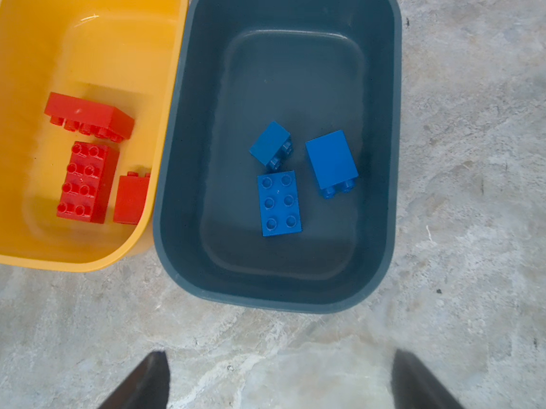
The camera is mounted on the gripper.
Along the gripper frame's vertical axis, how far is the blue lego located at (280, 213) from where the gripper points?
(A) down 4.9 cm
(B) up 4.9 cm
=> (A)
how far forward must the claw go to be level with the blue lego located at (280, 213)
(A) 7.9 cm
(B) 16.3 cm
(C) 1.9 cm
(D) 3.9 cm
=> (B)
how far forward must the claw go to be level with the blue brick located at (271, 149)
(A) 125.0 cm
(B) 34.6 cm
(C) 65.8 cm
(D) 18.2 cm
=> (D)
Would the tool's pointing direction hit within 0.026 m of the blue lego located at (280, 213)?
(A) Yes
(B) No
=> (B)
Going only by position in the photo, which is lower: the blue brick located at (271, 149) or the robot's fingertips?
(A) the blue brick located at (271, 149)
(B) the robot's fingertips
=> (B)
